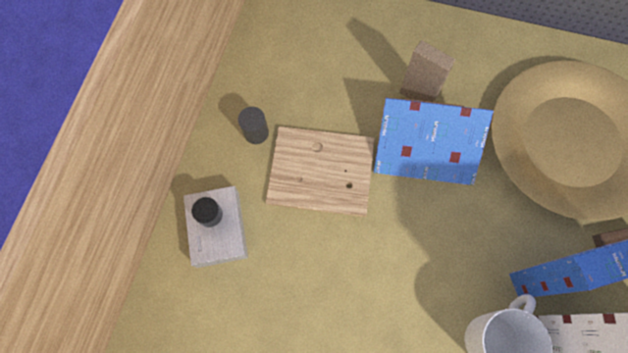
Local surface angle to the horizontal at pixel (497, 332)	0 deg
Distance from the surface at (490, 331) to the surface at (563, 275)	146 millimetres
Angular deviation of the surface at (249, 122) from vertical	90 deg
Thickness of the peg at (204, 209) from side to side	36 millimetres
